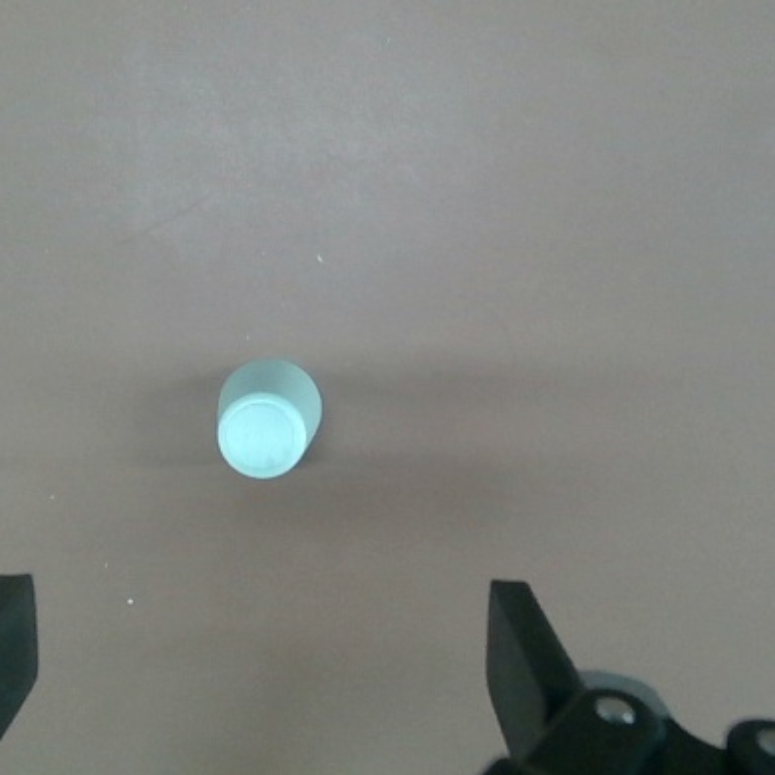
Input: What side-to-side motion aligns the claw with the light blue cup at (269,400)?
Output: Left 2 cm
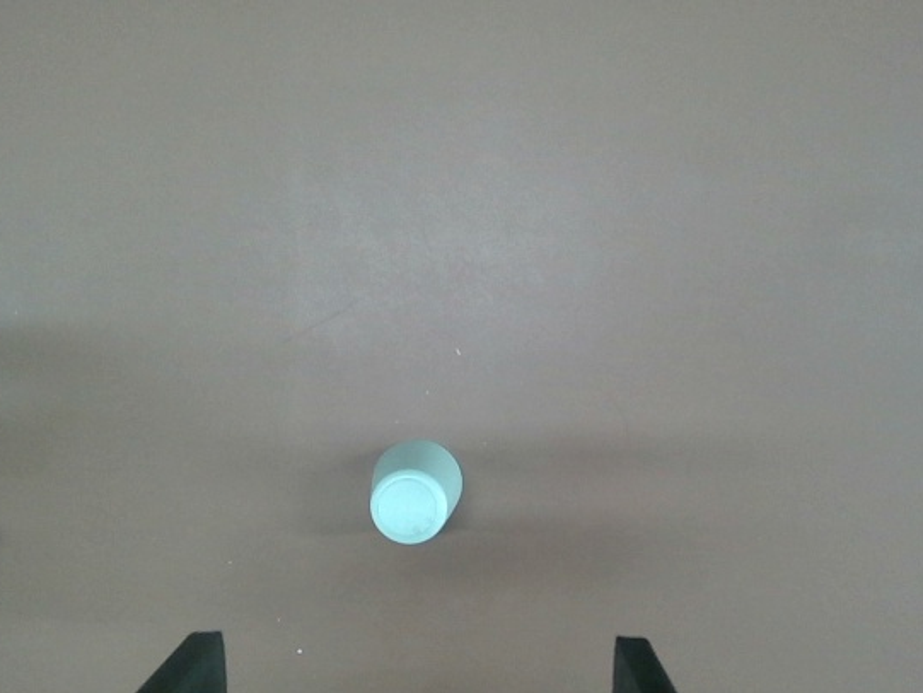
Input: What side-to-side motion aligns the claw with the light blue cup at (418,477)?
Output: Left 2 cm
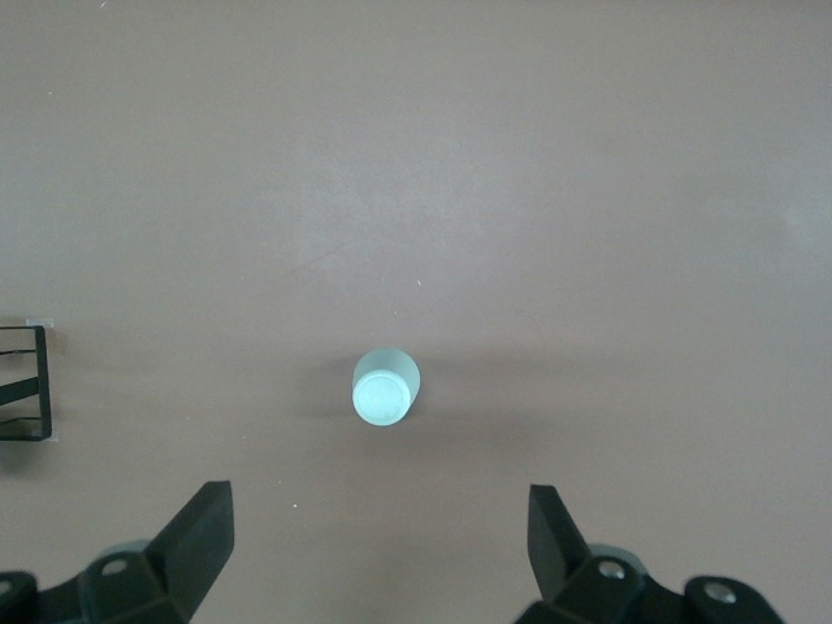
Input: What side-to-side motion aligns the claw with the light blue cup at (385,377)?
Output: Left 2 cm
